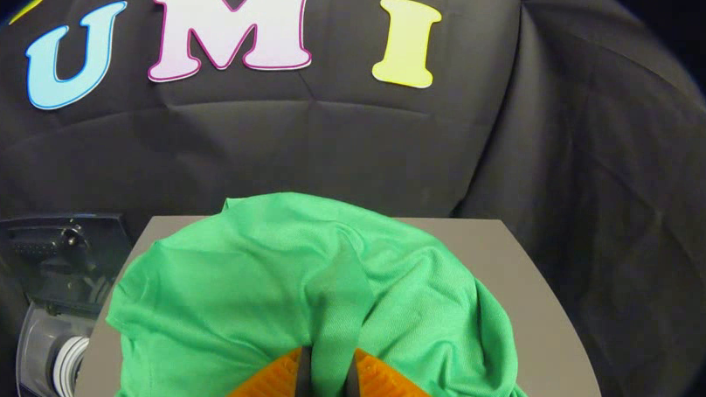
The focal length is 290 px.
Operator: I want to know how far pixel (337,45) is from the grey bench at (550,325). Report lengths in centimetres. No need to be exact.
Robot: Approx. 66 cm
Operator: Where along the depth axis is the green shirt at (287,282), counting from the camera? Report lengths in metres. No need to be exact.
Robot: Approx. 0.16 m
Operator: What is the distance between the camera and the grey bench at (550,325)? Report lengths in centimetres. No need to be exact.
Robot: Approx. 16 cm
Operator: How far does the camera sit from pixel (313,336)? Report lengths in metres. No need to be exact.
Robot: Approx. 0.13 m
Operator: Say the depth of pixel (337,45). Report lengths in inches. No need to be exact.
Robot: Approx. 22 in
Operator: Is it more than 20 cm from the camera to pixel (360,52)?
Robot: Yes
